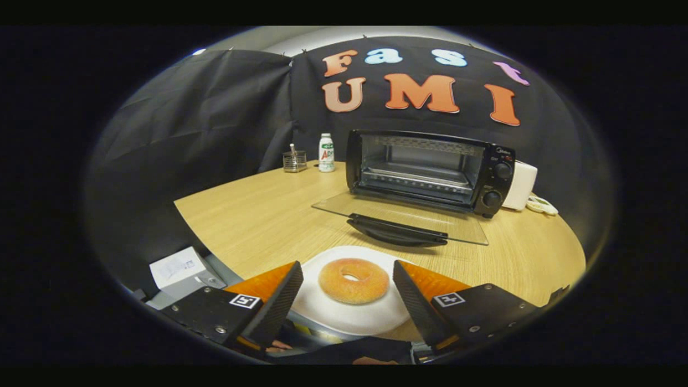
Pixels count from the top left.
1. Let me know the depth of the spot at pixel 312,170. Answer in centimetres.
88.9 centimetres.
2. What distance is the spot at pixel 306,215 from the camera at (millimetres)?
374 millimetres.
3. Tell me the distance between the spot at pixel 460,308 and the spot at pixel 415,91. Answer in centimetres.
103.7 centimetres.
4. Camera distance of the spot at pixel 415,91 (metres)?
0.759 metres.
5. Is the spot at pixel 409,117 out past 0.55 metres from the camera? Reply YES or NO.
YES.
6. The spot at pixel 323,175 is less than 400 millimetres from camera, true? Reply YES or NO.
NO.
